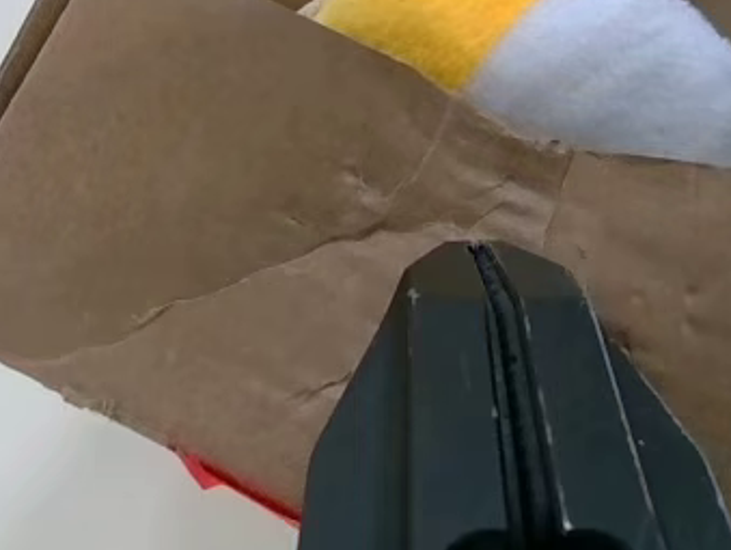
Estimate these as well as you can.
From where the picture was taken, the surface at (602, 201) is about 10 cm away.
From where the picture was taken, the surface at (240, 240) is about 12 cm away.
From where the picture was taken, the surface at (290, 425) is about 11 cm away.
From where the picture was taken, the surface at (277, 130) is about 11 cm away.
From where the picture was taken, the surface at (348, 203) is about 11 cm away.
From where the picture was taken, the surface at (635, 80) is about 12 cm away.
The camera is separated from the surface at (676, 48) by 12 cm.
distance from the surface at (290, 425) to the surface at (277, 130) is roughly 4 cm
